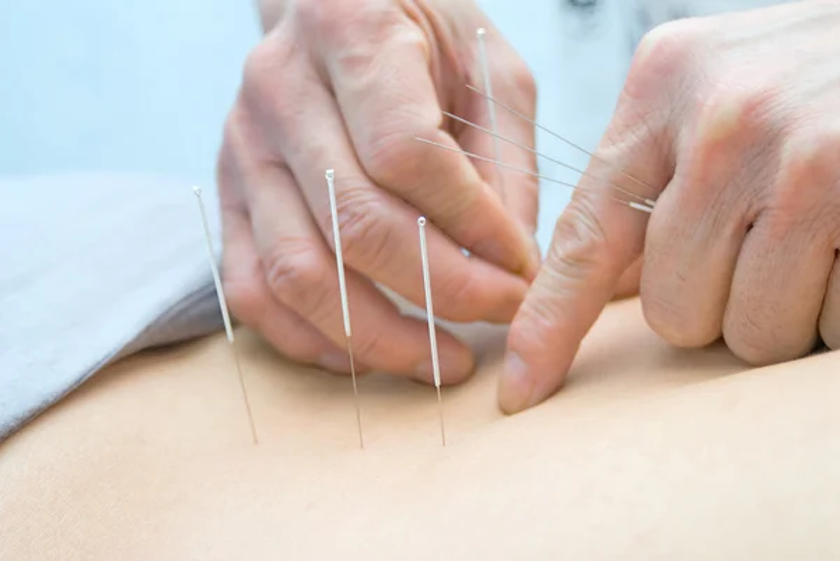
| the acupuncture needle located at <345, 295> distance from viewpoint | 26.9 cm |
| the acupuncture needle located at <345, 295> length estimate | 5.5 cm |
